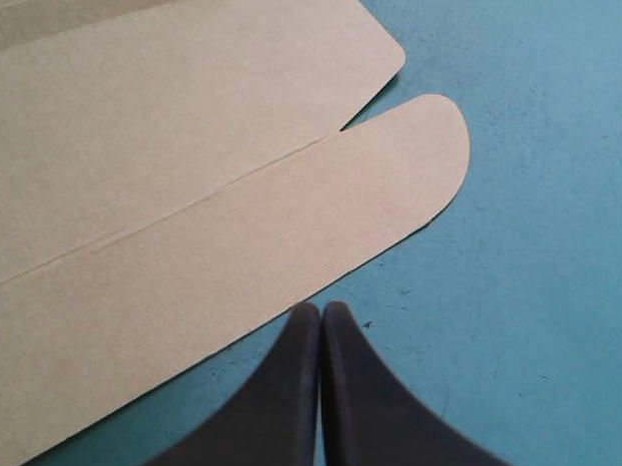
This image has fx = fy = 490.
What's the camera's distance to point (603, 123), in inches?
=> About 15.9 in.
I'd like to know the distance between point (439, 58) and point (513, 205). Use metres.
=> Around 0.158 m.
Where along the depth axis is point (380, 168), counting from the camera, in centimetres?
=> Roughly 35.6 cm from the viewpoint.
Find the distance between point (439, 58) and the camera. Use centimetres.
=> Roughly 42.9 cm from the viewpoint.
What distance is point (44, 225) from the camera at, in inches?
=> About 12.1 in.
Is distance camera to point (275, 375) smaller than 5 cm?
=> no
